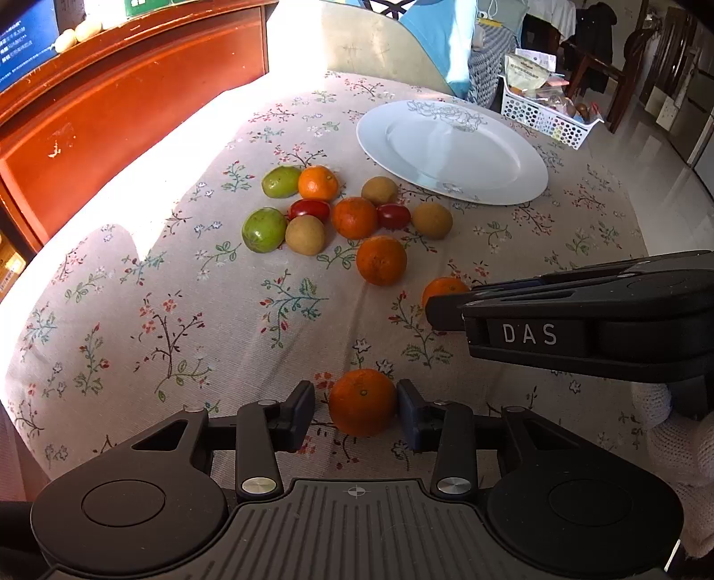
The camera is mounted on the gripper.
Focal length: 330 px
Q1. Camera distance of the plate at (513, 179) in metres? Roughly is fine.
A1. 0.29 m

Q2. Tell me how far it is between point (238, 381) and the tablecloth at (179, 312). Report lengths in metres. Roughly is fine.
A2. 0.07 m

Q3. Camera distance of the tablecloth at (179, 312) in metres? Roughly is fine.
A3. 0.19 m

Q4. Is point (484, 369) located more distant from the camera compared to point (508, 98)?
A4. No

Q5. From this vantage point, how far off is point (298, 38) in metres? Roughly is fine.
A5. 0.39 m

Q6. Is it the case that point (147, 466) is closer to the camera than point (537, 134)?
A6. Yes

